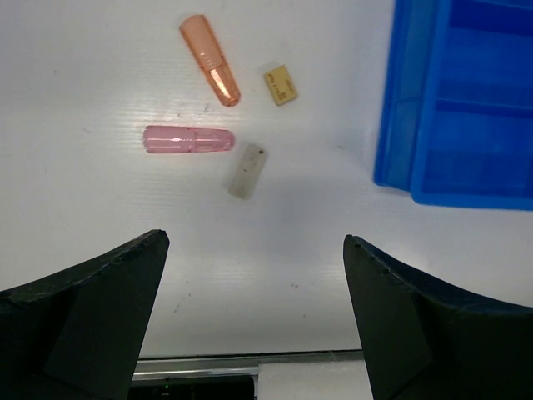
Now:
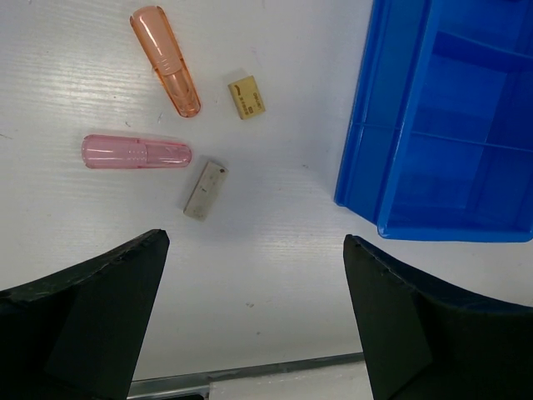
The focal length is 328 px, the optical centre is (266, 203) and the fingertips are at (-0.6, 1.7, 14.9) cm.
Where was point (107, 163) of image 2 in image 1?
[163, 149]
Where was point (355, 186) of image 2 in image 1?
[391, 162]
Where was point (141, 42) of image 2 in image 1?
[189, 45]
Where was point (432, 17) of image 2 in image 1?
out of view
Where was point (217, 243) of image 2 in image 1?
[260, 222]
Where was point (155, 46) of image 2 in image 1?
[199, 47]
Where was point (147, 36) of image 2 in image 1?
[193, 40]
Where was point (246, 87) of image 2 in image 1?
[279, 75]
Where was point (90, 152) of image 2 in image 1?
[149, 140]
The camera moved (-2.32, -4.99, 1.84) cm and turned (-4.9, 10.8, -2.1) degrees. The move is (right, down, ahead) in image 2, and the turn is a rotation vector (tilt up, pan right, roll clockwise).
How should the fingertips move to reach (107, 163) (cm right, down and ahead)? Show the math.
Match in image 1: (163, 149)
Lens distortion: small
Corrected for the turn = (163, 149) rotated by (4.9, -10.8, 2.1) degrees = (90, 108)
Disparity in y = 108 - 163 = -55 px
Pixels from centre = 108 - 203 = -95 px
Depth = (focal length * move down - pixels from centre * move ahead) / disparity = (328 * (-4.99) - (-95) * 1.84) / (-55) = (-1636.72 - (-174.8)) / (-55) = -1461.92 / (-55) = 26.6 cm
Right of the camera: about -13.0 cm
Down from the camera: about -3.2 cm
From the fingertips = (right, down, depth) - fingertips = (-13.0, -3.2, 26.6) - (-0.6, 1.7, 14.9) = (-12.4, -4.9, 11.7) cm
Between the fingers? no
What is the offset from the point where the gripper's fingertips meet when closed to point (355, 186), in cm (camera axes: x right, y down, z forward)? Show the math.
Match in image 1: (391, 162)
Lens distortion: small
Corrected for the turn = (391, 162) rotated by (4.9, -10.8, 2.1) degrees = (327, 139)
Disparity in y = 139 - 186 = -47 px
Pixels from centre = 139 - 203 = -64 px
Depth = (focal length * move down - pixels from centre * move ahead) / disparity = (328 * (-4.99) - (-64) * 1.84) / (-47) = (-1636.72 - (-117.76)) / (-47) = -1518.96 / (-47) = 32.3 cm
Right of the camera = (x - centre x) * depth / focal length = (355 - 266) * 32.3 / 328 = 8.8 cm
Down from the camera = (y - centre y) * depth / focal length = (186 - 203) * 32.3 / 328 = -1.7 cm
From the fingertips = (right, down, depth) - fingertips = (8.8, -1.7, 32.3) - (-0.6, 1.7, 14.9) = (9.4, -3.4, 17.4) cm
Between the fingers? no
